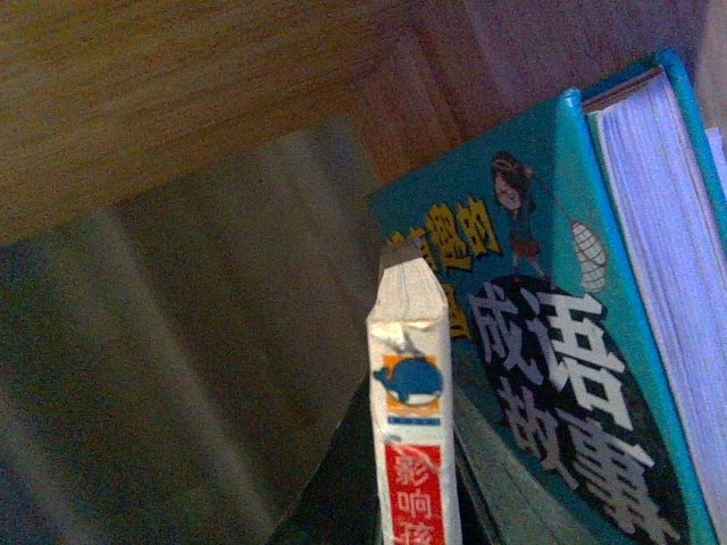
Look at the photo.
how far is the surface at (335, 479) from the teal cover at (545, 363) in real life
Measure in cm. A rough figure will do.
10cm
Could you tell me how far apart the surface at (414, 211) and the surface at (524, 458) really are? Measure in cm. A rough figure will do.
12cm
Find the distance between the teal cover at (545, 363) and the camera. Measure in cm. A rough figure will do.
15cm
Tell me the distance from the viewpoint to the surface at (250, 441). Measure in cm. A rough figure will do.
48cm
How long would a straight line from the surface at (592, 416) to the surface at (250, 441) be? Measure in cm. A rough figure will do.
42cm
